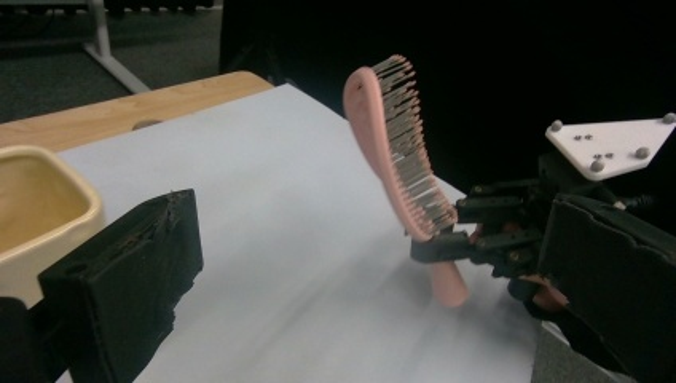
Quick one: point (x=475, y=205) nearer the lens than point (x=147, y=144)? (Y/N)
Y
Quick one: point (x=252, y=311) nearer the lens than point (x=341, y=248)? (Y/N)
Y
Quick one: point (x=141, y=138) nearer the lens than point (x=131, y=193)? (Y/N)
N
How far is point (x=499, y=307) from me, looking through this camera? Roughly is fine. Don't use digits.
thirty-eight centimetres
